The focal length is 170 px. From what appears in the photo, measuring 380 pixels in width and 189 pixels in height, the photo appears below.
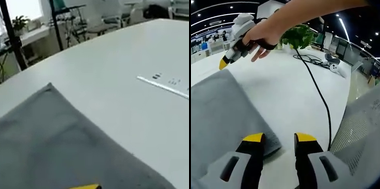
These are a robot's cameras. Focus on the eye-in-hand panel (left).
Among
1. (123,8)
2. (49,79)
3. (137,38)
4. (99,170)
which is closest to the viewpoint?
(99,170)

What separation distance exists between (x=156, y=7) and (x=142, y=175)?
8.316 ft

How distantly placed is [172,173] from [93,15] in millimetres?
4597

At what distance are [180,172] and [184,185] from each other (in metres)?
0.017

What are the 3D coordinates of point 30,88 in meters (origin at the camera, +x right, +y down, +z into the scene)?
(-0.189, -0.022, 0.478)

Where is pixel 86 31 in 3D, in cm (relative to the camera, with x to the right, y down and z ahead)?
(-19.6, -115.0, 301.0)

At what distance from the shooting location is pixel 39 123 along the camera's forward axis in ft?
1.047

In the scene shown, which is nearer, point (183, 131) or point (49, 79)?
point (183, 131)

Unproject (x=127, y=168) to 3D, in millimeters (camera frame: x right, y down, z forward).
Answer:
(35, 84, 181)

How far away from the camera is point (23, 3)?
365.9cm

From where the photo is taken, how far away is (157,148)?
19.9 centimetres

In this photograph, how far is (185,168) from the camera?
16.2cm

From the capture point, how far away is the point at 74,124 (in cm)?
28.7

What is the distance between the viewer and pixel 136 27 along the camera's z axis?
2.651 feet

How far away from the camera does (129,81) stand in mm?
357

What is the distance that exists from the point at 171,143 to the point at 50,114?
0.233 meters

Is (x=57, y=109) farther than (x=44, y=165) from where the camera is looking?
Yes

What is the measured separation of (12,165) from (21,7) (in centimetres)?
449.8

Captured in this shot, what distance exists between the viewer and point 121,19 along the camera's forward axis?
128.89 inches

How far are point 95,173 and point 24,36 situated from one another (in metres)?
2.538

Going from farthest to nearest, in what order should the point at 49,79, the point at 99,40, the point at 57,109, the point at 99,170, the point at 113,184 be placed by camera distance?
the point at 99,40
the point at 49,79
the point at 57,109
the point at 99,170
the point at 113,184

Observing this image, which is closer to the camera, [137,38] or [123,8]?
[137,38]

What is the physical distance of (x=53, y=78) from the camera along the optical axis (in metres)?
0.485
